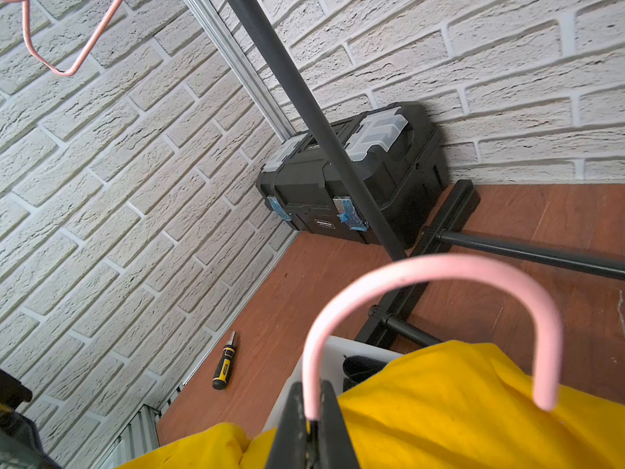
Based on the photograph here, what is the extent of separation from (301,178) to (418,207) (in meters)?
0.231

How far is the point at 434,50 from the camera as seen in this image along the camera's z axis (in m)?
0.438

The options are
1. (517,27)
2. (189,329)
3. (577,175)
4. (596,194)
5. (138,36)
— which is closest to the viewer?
(517,27)

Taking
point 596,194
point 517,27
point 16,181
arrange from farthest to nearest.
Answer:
1. point 16,181
2. point 596,194
3. point 517,27

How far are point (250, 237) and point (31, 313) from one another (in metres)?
0.472

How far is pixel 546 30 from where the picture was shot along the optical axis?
0.332 meters

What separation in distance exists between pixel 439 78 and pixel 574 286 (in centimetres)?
33.6

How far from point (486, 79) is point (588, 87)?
116 millimetres

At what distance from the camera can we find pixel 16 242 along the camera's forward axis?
1.744 feet

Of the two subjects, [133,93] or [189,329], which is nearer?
[133,93]

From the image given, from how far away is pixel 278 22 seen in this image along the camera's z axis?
59.0 cm

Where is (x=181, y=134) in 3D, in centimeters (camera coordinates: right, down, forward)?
(-31.2, -22.1, 67.9)

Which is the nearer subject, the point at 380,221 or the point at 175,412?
the point at 380,221

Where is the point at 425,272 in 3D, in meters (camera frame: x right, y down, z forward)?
(0.025, 0.008, 0.062)

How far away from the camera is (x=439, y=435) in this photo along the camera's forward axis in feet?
0.668

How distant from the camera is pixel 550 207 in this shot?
41.0cm

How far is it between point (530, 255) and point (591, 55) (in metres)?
0.219

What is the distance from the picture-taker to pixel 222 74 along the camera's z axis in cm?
72.1

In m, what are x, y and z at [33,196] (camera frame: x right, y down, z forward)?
(-0.527, -0.066, 0.538)

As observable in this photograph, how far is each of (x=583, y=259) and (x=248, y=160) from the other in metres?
0.704

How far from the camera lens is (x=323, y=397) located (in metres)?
0.089

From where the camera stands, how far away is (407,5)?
0.417m

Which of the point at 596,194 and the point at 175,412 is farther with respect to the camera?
the point at 175,412
